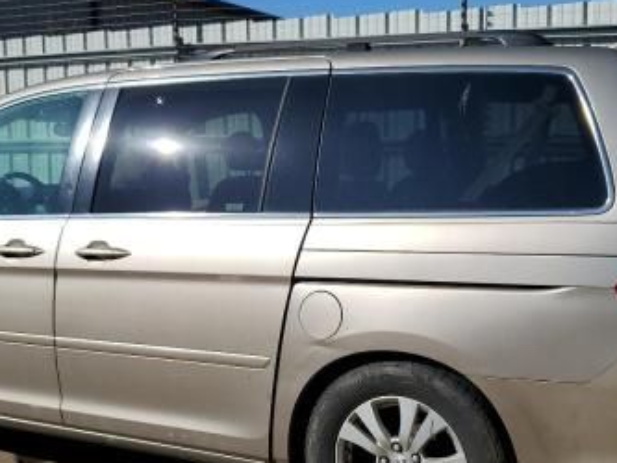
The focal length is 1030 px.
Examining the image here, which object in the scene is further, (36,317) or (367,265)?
(36,317)

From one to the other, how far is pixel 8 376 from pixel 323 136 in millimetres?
1760

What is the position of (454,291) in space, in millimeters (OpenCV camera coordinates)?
(482, 199, 3391)

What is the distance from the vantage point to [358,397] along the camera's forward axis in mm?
3564

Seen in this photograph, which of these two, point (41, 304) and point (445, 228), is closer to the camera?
point (445, 228)

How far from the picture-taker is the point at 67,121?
449cm

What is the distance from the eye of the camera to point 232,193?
3.96 meters

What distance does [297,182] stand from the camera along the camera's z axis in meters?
3.83

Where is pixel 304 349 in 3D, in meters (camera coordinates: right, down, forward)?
(-0.01, 0.42, 3.65)

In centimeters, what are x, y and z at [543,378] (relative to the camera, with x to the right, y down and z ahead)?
(75, 47, 325)

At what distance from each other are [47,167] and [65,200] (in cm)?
28

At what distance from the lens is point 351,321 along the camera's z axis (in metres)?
3.55

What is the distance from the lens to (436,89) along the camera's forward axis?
12.2 ft

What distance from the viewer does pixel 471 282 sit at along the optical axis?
3370mm

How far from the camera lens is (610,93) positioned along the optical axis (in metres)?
3.41

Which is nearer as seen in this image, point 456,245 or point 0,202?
point 456,245

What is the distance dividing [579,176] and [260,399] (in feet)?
4.53

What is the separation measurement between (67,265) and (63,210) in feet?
0.87

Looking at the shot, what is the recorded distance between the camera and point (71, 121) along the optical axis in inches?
176

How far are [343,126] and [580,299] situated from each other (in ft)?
3.68

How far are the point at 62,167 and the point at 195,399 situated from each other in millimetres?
1216
